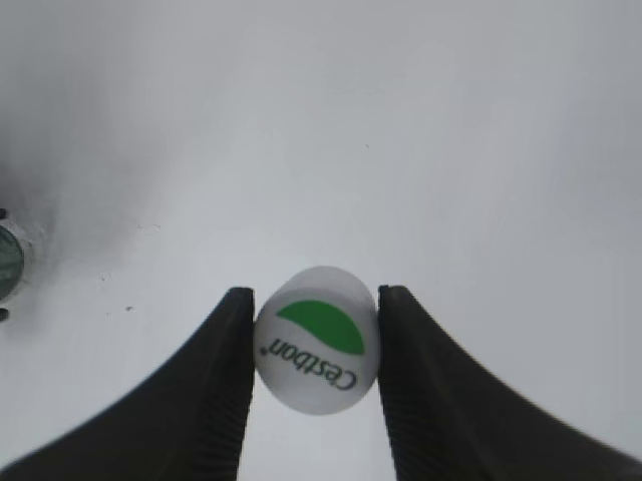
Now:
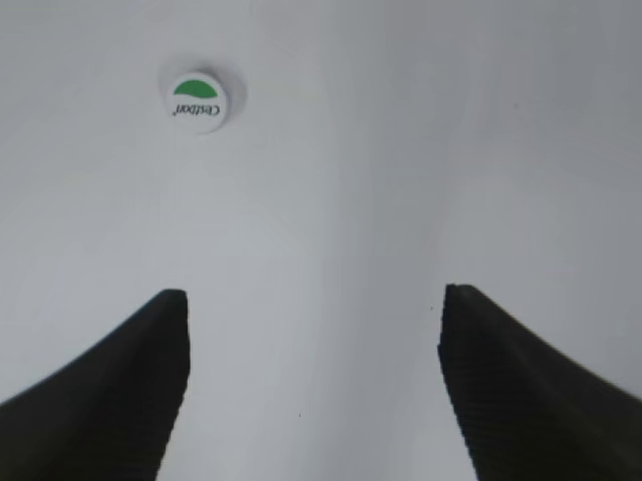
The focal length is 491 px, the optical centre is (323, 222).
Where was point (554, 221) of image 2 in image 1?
[616, 366]
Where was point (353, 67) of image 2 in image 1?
[484, 235]
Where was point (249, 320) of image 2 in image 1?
[374, 413]
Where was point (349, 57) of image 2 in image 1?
[482, 228]
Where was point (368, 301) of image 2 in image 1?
hidden
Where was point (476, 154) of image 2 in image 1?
[565, 308]
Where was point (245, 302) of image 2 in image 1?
[374, 398]
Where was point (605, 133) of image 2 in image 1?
out of view
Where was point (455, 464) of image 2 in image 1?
out of view
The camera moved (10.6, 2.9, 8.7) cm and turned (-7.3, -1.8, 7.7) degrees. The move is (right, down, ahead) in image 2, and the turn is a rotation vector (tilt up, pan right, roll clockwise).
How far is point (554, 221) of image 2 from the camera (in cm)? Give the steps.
Same point in image 1: (616, 366)
Lens distortion: small
Without the rotation = (616, 366) rotated by (7.3, 1.8, -7.7) degrees = (643, 262)
Parallax in x = 643 - 554 = 89 px
Pixels from centre = 643 - 323 = 320 px
Depth = (focal length × move right - pixels from centre × move ahead) / parallax = (491 × 10.6 - 320 × 8.7) / 89 = (5204.6 - 2784) / 89 = 2420.6 / 89 = 27.2 cm
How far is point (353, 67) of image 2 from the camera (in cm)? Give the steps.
Same point in image 1: (484, 235)
Lens distortion: small
Without the rotation = (484, 235) rotated by (7.3, 1.8, -7.7) degrees = (499, 149)
Parallax in x = 499 - 353 = 146 px
Pixels from centre = 499 - 323 = 176 px
Depth = (focal length × move right - pixels from centre × move ahead) / parallax = (491 × 10.6 - 176 × 8.7) / 146 = (5204.6 - 1531.2) / 146 = 3673.4 / 146 = 25.2 cm
